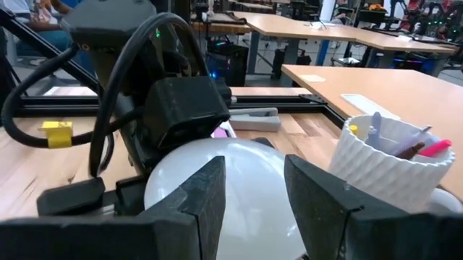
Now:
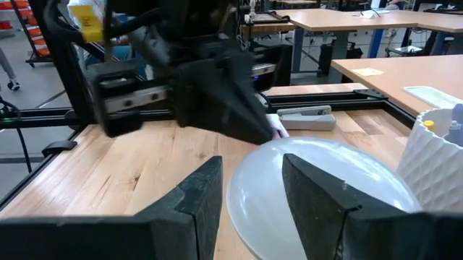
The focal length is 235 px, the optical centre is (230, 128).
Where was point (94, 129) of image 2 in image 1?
[19, 124]
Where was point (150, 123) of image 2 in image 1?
[89, 118]
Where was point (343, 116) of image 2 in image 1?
[289, 118]
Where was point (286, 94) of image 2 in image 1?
[237, 95]
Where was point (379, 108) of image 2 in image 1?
[319, 112]
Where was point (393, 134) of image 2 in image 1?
[329, 136]
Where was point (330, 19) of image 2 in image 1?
[284, 26]
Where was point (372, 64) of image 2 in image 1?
[317, 72]
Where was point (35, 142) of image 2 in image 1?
out of view
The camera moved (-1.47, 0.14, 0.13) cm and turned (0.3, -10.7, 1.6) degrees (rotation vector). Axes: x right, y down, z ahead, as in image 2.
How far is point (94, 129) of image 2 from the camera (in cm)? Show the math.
Match in image 1: (19, 124)
Lens distortion: small
Without the rotation = (19, 124) rotated by (-0.3, 10.7, -1.6) degrees = (88, 130)
Parallax in x = 88 − 94 = -6 px, too small to triangulate
Depth by eye ≈ 51.8 cm
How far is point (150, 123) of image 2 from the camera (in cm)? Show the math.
Match in image 1: (89, 118)
Lens distortion: small
Without the rotation = (89, 118) rotated by (-0.3, 10.7, -1.6) degrees = (143, 123)
Parallax in x = 143 − 150 = -7 px, too small to triangulate
Depth by eye ≈ 53.5 cm
